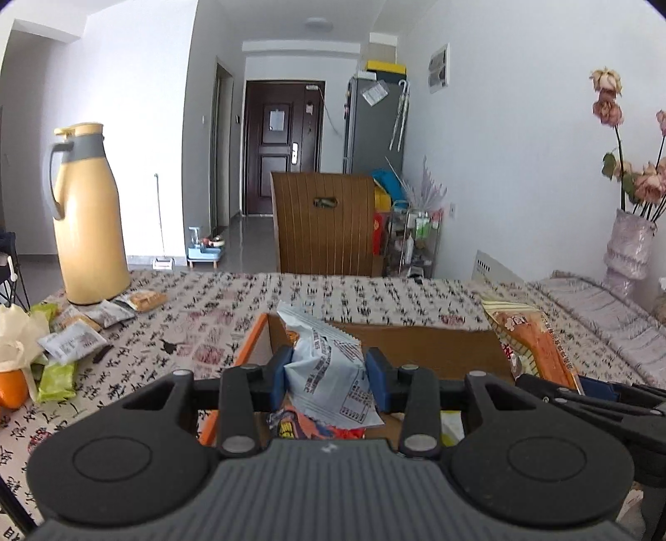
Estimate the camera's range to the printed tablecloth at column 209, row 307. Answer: 18.3 in
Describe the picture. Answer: A black gripper with blue pads holds a white packet over an open box on a patterned tablecloth, with a chair, a dark door and white walls behind.
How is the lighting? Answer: The room is evenly lit with soft, bright light.
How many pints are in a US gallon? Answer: There are eight pints in a US gallon.
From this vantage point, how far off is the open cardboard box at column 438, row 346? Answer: 12.9 in
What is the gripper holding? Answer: a white printed packet
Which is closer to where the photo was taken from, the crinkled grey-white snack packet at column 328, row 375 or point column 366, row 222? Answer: The crinkled grey-white snack packet at column 328, row 375
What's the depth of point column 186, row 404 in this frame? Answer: 3.0 in
